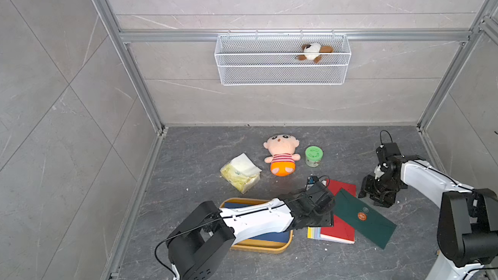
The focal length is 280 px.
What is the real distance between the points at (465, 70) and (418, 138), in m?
0.326
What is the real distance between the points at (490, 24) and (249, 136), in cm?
91.0
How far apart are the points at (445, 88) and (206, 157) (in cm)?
98.4
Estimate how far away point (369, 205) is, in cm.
97.4
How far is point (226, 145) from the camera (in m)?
1.161
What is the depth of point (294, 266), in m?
0.847
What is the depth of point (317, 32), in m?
0.918
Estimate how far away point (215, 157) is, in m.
1.120
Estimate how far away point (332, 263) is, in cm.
85.5
